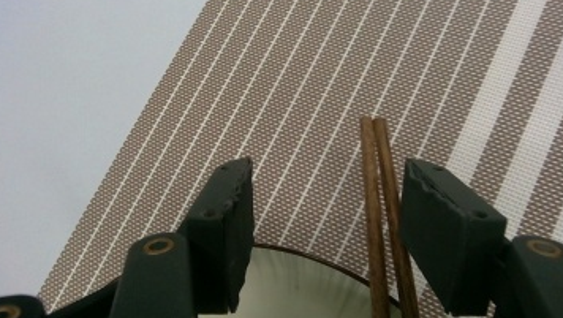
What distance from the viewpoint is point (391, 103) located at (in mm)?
157

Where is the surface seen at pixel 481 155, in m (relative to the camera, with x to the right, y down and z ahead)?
(0.085, -0.001, 0.141)

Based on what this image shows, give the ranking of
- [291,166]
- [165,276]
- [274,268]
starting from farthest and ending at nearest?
[291,166] > [274,268] > [165,276]

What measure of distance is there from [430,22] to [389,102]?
45mm

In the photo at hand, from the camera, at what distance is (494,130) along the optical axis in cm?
14.2

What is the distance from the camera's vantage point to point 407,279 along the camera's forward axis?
3.60 inches

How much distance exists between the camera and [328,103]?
0.540 ft

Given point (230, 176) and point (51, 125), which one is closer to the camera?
point (230, 176)

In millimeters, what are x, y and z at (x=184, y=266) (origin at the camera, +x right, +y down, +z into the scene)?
(-18, 20, 63)

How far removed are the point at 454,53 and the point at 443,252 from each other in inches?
4.55

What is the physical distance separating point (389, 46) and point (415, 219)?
106mm

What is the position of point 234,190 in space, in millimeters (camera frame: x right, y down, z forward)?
(-11, 8, 85)

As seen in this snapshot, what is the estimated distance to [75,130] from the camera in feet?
0.653

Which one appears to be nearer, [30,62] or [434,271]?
[434,271]

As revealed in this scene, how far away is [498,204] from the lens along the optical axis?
134mm

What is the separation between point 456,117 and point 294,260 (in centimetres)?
9.4

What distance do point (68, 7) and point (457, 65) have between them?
235 millimetres

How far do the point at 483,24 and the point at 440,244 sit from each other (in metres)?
0.128

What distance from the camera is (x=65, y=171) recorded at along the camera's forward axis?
0.193 metres

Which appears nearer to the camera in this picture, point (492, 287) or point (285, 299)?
point (492, 287)

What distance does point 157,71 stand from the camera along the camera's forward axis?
195 mm

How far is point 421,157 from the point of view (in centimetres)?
14.7

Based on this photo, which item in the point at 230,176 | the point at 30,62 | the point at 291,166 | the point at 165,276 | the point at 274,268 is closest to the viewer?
the point at 165,276
